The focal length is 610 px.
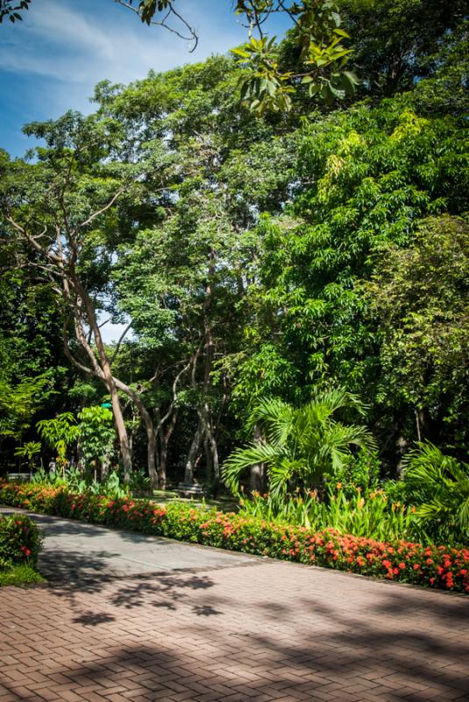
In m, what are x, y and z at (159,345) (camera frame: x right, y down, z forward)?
(-2.39, -0.18, 19.69)

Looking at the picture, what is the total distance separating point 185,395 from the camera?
851 inches

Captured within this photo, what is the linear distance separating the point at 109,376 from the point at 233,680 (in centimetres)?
1709

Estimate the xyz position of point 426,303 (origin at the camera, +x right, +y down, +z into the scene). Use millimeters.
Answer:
(3537, -880, 11289)

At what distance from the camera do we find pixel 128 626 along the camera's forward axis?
224 inches

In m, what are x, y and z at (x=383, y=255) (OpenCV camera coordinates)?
(3.01, -1.92, 12.39)

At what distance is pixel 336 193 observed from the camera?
13.5 metres

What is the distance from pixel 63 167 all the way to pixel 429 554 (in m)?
17.8

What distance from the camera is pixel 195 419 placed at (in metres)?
31.6

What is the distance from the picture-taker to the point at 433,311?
10484 millimetres

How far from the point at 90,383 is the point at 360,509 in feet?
59.9

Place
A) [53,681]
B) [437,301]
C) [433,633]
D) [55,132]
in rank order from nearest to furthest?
1. [53,681]
2. [433,633]
3. [437,301]
4. [55,132]

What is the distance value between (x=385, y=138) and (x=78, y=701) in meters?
12.9

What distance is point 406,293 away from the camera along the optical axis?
11508 mm

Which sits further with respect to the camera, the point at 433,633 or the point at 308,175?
the point at 308,175

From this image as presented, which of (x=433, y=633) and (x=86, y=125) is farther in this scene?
(x=86, y=125)

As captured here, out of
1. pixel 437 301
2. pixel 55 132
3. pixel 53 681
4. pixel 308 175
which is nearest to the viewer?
pixel 53 681

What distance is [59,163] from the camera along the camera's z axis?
20281 millimetres

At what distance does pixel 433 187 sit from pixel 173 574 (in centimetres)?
932

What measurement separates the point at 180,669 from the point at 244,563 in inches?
187

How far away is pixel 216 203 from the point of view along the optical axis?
64.0 ft

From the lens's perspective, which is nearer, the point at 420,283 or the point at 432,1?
the point at 420,283

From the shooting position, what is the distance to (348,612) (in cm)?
646
